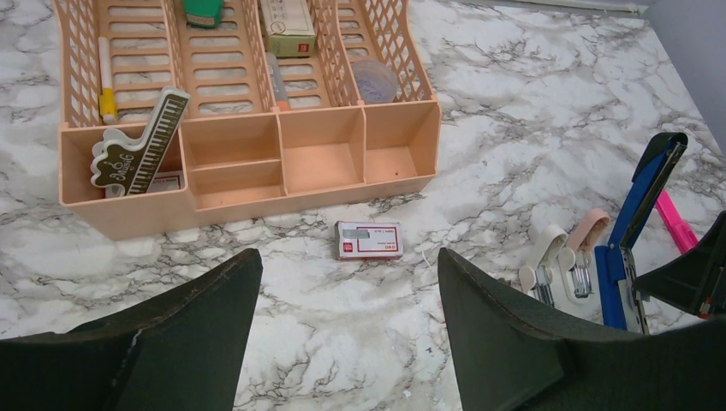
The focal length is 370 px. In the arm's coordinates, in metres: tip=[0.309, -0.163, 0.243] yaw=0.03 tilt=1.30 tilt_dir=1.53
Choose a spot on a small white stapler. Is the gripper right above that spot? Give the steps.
Small white stapler: pixel (535, 273)
Going straight down, the gripper lands at: (299, 325)
Offset right in the picture ≈ 0.251 m
Offset up in the picture ≈ 0.057 m
Picture right, in the arm's axes = (cos(yaw), sin(yaw)) = (cos(0.03), sin(0.03)) = (1.000, 0.030)
Picture up, in the arm's axes = (-sin(yaw), cos(yaw)) = (-0.030, 1.000)
Move = offset right * picture right + offset up * picture up = 0.251 * (1.000, 0.030) + 0.057 * (-0.030, 1.000) = (0.249, 0.065) m
New position = tip + move = (0.309, -0.163) + (0.249, 0.065) = (0.558, -0.098) m
Length of the move = sqrt(0.249^2 + 0.065^2) = 0.257 m
Lined up (within 0.02 m)? 0.257 >= 0.02, so no
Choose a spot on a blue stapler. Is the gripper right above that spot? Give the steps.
Blue stapler: pixel (623, 316)
Going straight down, the gripper lands at: (299, 325)
Offset right in the picture ≈ 0.368 m
Offset up in the picture ≈ 0.014 m
Picture right, in the arm's axes = (cos(yaw), sin(yaw)) = (cos(0.03), sin(0.03)) = (1.000, 0.030)
Picture up, in the arm's axes = (-sin(yaw), cos(yaw)) = (-0.030, 1.000)
Move = offset right * picture right + offset up * picture up = 0.368 * (1.000, 0.030) + 0.014 * (-0.030, 1.000) = (0.368, 0.025) m
New position = tip + move = (0.309, -0.163) + (0.368, 0.025) = (0.677, -0.138) m
Length of the move = sqrt(0.368^2 + 0.025^2) = 0.369 m
Lined up (within 0.02 m)? 0.369 >= 0.02, so no
